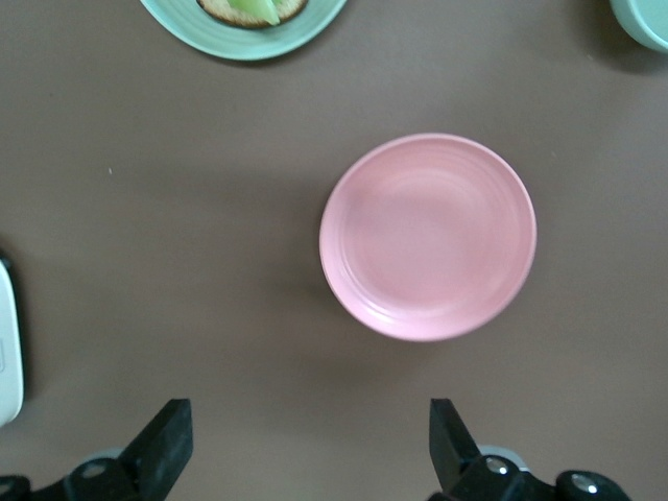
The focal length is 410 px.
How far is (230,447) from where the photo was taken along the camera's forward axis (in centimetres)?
48.6

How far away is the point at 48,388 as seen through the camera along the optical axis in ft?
1.550

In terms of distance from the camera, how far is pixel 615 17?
33.3cm

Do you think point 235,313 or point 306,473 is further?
point 306,473

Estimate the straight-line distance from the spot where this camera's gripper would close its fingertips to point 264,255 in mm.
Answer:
262

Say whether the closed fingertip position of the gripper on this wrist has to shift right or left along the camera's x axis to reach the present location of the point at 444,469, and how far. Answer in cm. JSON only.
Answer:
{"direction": "right", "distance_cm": 4.5}

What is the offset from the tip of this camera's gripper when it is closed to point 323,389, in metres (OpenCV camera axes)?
(-0.006, 0.090, 0.291)

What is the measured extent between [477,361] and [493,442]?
110 mm

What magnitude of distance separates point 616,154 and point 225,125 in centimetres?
35.9

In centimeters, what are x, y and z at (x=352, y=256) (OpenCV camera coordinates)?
(1.5, 0.1, 39.6)

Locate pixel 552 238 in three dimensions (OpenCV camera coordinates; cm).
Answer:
(21.1, -1.6, 39.4)

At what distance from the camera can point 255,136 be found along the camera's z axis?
1.230 ft

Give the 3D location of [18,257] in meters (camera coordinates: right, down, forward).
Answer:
(-0.336, 0.002, 0.422)

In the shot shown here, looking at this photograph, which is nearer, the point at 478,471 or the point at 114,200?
the point at 478,471

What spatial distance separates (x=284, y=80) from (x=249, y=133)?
5.6 centimetres

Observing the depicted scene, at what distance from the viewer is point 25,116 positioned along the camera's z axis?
0.378 metres

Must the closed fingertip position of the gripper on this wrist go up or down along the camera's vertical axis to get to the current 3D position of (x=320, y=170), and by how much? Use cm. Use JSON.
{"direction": "up", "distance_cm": 14.2}

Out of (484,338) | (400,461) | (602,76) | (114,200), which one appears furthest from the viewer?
(400,461)

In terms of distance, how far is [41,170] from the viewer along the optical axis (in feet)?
1.289

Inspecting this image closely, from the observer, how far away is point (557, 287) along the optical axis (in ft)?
1.339

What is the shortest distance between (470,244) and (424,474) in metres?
0.291

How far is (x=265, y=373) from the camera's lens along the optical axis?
1.483ft

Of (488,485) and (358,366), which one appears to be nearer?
(488,485)

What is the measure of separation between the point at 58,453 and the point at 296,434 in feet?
0.997

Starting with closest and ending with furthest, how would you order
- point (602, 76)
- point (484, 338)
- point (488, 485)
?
point (488, 485), point (602, 76), point (484, 338)

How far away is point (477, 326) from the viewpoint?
39.7 cm

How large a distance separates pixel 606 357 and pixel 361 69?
15.30 inches
